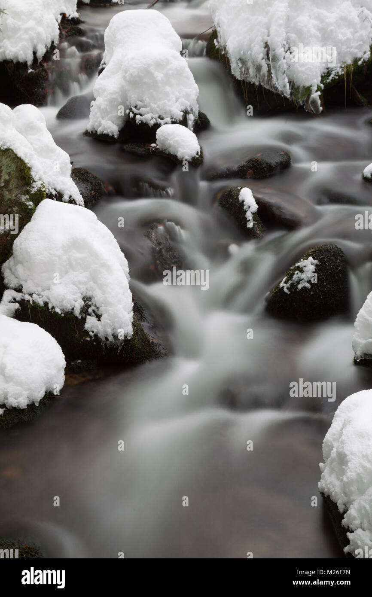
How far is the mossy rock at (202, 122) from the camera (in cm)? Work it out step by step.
Edges: (199, 110), (199, 133)
Real size ≈ 36.2 cm
Apparent size = 133 - 110 = 23 px
Focal length ≈ 520 px
Depth = focal length × real size / apparent size = 520 × 36.2 / 23 = 818.4 cm
